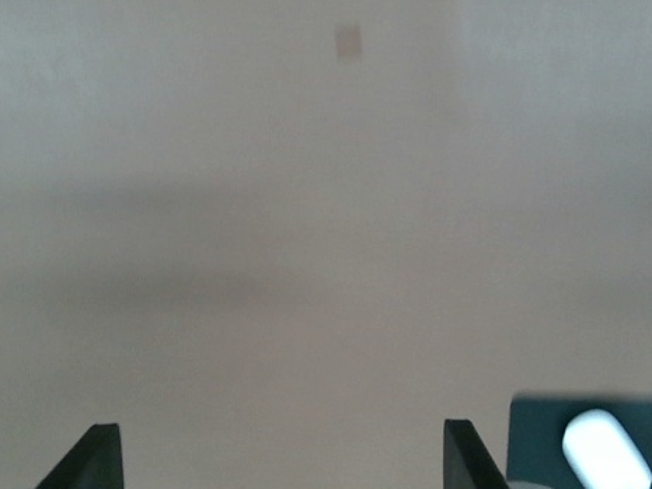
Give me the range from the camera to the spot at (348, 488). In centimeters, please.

61.1 centimeters.

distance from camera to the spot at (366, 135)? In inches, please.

20.5 inches.

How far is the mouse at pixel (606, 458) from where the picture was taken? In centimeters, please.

56.0 centimeters.

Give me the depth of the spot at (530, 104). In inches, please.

19.8 inches.

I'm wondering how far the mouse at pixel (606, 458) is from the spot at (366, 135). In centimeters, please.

40.9 centimeters.

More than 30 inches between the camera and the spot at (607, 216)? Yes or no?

No.

